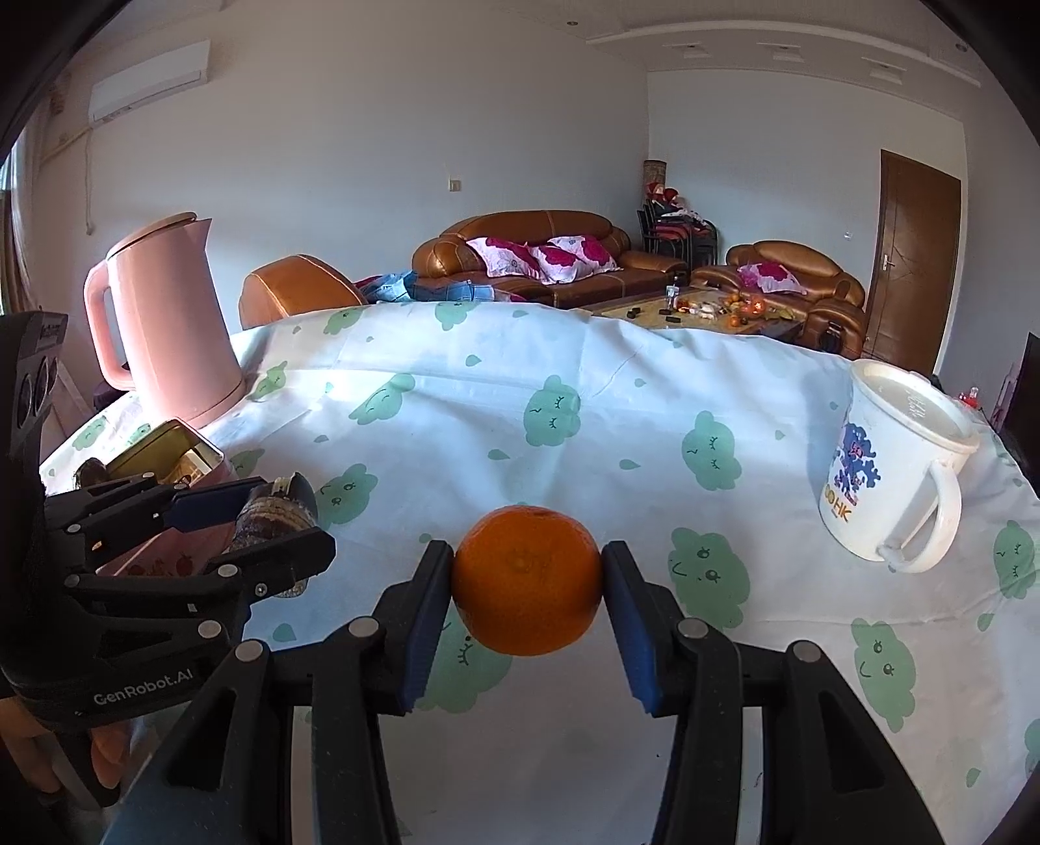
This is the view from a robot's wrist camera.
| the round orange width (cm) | 4 |
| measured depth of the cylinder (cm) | 14 |
